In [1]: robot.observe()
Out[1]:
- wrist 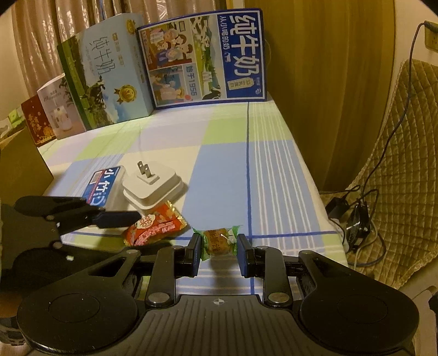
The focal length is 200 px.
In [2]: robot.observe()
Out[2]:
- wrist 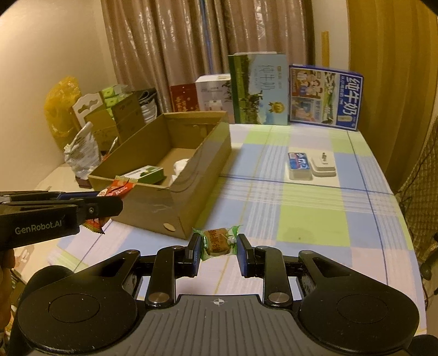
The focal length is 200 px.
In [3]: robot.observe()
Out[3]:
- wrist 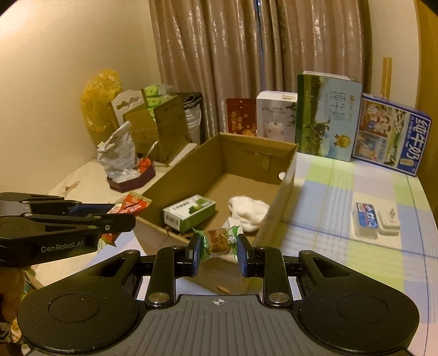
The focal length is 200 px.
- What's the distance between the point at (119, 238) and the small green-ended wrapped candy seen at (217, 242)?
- 15.5 inches.
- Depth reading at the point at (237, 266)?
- 8.9 inches.
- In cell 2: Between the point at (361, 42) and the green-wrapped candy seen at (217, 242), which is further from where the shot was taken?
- The point at (361, 42).
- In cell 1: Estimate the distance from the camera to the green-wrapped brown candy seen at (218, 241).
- 5.3 inches.
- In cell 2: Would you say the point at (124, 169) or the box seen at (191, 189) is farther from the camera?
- The point at (124, 169).
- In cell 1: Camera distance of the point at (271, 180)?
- 9.9 inches.
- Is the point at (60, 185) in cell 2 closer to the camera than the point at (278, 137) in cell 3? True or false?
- False.
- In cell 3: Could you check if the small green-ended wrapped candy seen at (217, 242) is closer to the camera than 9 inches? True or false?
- True.
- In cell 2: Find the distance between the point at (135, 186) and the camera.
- 12.7 inches.
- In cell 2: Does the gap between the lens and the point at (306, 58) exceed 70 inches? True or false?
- False.
